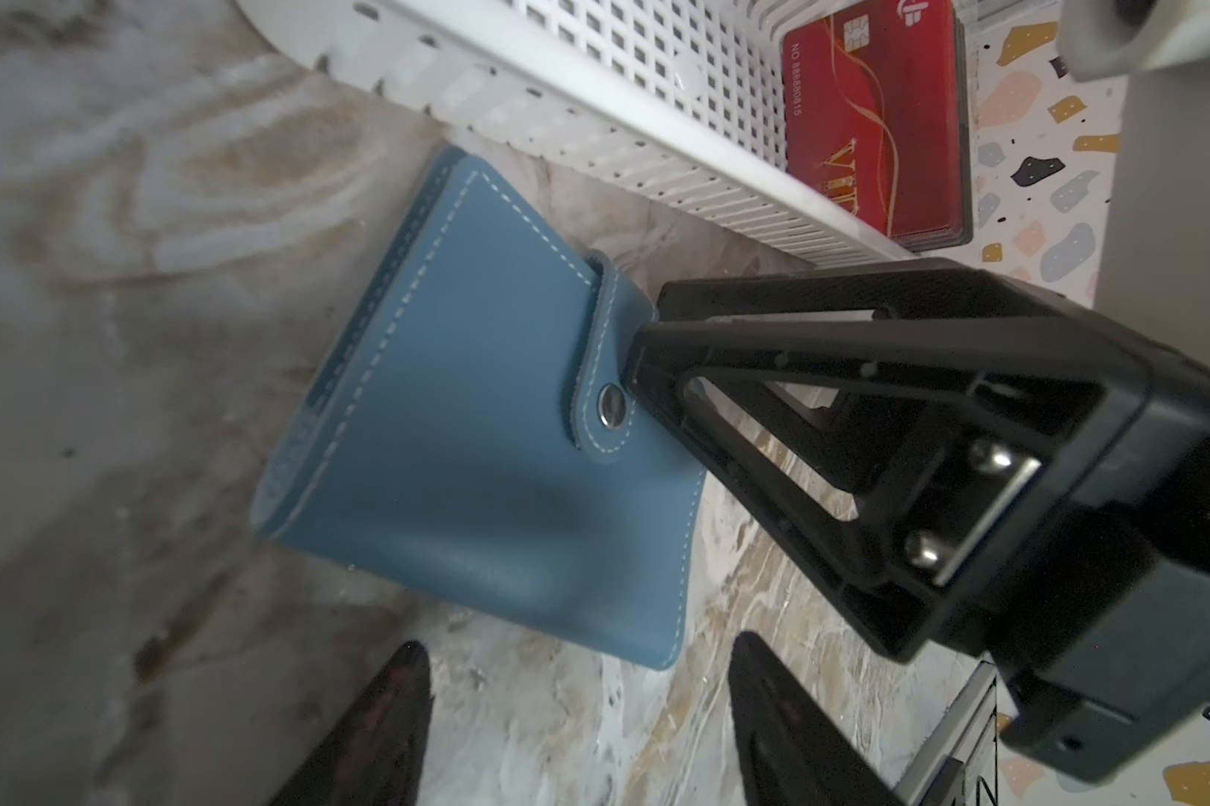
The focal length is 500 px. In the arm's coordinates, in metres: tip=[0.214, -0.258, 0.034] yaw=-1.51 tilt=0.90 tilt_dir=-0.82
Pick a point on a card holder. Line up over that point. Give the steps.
Card holder: at (463, 418)
Going straight down, the gripper lands at: (496, 632)
Gap right in the picture ≈ -0.018 m
Gap up in the picture ≈ 0.044 m
Picture right, in the arm's axes = (cos(yaw), sin(yaw)) = (cos(-1.51), sin(-1.51)) = (0.061, -0.998)
Picture up, in the arm's axes = (-sin(yaw), cos(yaw)) = (0.998, 0.061)
Move = gap right * picture right + gap up * picture up = -0.018 * (0.061, -0.998) + 0.044 * (0.998, 0.061) = (0.043, 0.021) m
Goal = tip + move = (0.214, -0.258) + (0.043, 0.021) = (0.257, -0.237) m
Distance to move = sqrt(0.043^2 + 0.021^2) = 0.048 m
Lined up to begin with (within 0.02 m)? 0.048 >= 0.02, so no
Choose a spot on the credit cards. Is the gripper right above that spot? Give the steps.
Credit cards: at (869, 112)
Going straight down, the gripper lands at: (496, 632)
Gap right in the picture ≈ 0.143 m
Gap up in the picture ≈ 0.154 m
Picture right, in the arm's axes = (cos(yaw), sin(yaw)) = (cos(-1.51), sin(-1.51)) = (0.061, -0.998)
Picture up, in the arm's axes = (-sin(yaw), cos(yaw)) = (0.998, 0.061)
Move = gap right * picture right + gap up * picture up = 0.143 * (0.061, -0.998) + 0.154 * (0.998, 0.061) = (0.162, -0.133) m
Goal = tip + move = (0.214, -0.258) + (0.162, -0.133) = (0.376, -0.391) m
Distance to move = sqrt(0.162^2 + (-0.133)^2) = 0.210 m
Lined up (within 0.02 m)? 0.210 >= 0.02, so no
